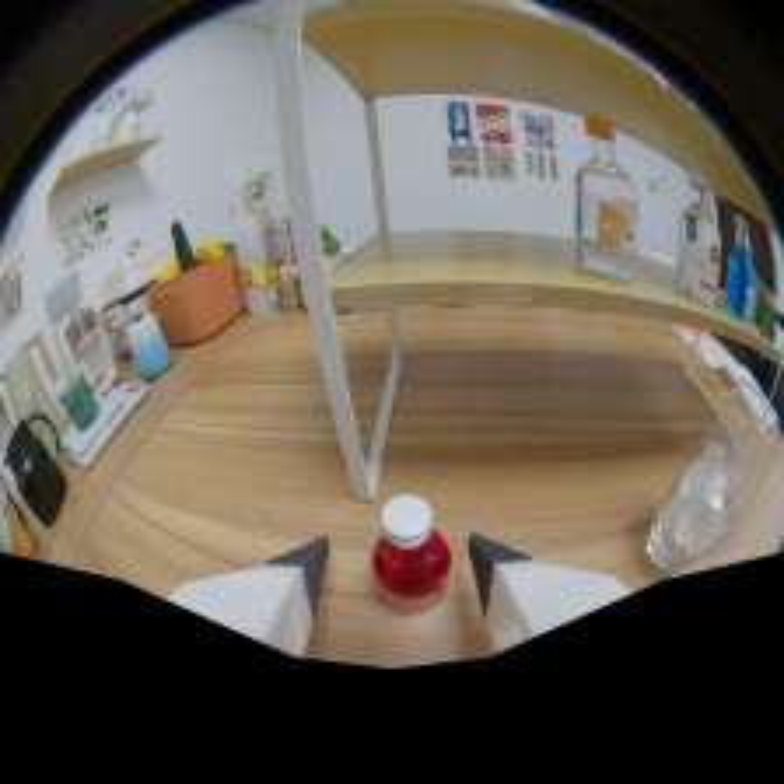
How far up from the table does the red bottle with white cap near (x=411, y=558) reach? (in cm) 10
